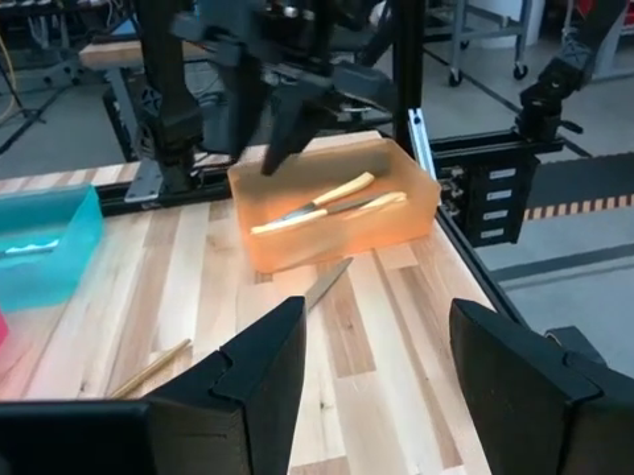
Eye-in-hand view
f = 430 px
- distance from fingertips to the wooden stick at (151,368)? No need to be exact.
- approximately 38 cm
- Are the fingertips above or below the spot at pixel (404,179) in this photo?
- below
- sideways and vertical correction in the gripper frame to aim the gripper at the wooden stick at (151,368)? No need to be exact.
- left 20 cm / down 21 cm
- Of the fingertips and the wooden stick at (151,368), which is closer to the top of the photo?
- the fingertips
